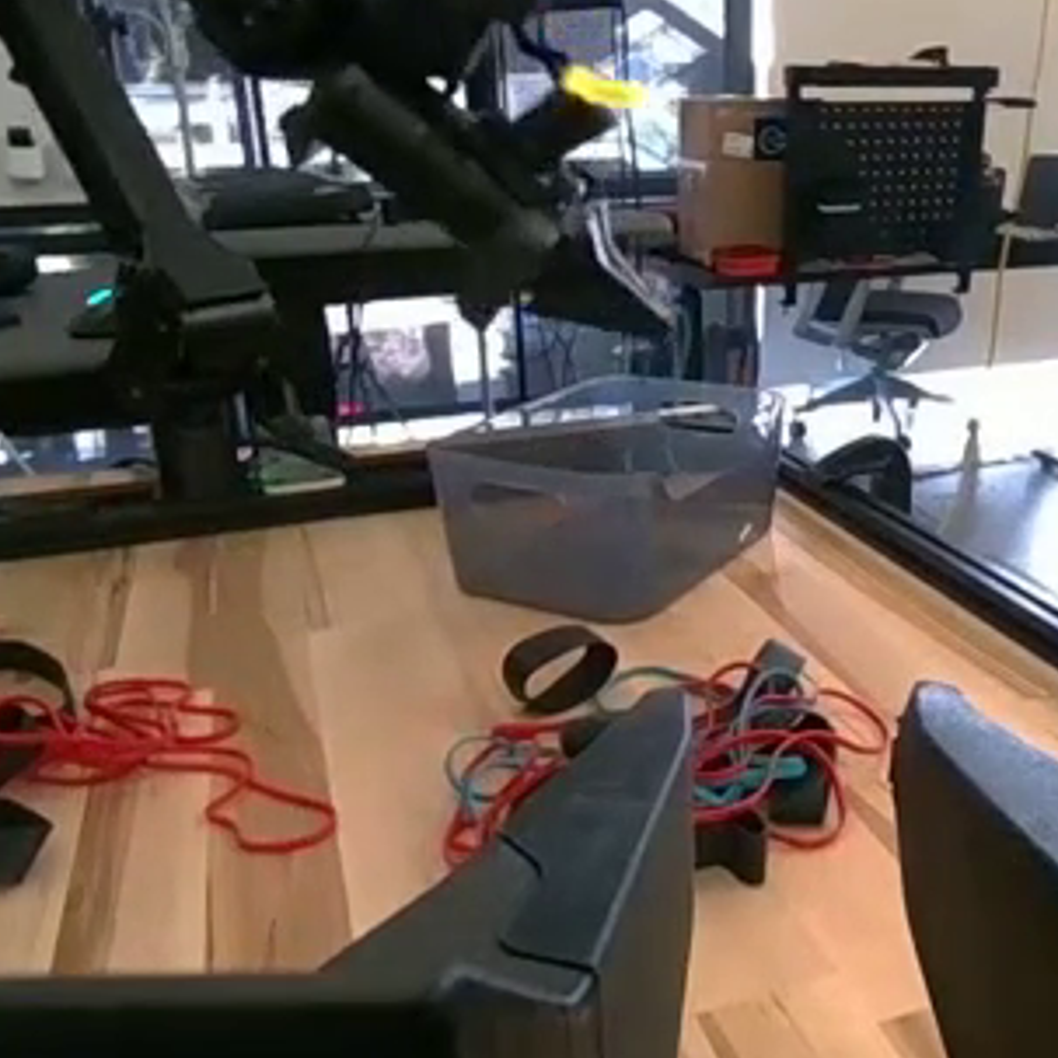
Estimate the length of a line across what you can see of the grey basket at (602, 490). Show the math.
Real size ≈ 18.9 cm
Edges: (441, 499), (769, 499)
Apparent size = 769 - 441 = 328 px
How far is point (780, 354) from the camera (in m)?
3.600
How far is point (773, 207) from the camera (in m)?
2.482
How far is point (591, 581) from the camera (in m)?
0.565
